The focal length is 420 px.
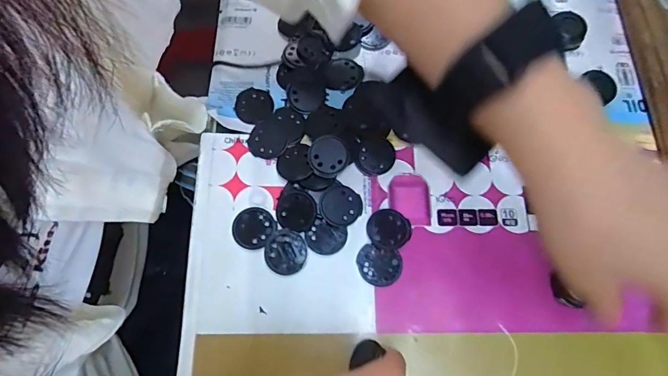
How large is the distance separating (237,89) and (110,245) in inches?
5.89

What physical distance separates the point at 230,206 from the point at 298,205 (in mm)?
49

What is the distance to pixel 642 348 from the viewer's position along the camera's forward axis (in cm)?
27.6

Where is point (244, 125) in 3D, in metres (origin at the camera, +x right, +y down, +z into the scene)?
(-0.068, -0.047, 0.318)

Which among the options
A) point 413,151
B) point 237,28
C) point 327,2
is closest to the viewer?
point 327,2

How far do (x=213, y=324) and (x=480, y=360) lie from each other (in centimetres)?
17.5

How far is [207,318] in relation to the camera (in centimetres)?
27.6

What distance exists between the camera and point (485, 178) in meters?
0.309

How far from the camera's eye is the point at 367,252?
289 mm

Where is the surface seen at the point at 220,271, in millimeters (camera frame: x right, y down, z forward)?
(-77, 57, 286)

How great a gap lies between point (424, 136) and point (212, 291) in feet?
0.621

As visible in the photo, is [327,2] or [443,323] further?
[443,323]

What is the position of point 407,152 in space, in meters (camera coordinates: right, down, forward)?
(0.055, -0.027, 0.315)

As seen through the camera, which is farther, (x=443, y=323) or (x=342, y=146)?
(x=342, y=146)

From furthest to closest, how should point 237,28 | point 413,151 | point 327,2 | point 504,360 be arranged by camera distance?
point 237,28
point 413,151
point 504,360
point 327,2

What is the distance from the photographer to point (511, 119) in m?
0.173

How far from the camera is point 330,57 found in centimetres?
33.9

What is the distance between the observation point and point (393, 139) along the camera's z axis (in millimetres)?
317

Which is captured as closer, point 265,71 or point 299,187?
point 299,187

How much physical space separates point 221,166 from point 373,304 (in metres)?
0.147

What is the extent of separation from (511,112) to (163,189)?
220mm

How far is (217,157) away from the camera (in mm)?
310

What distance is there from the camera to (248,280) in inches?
11.17
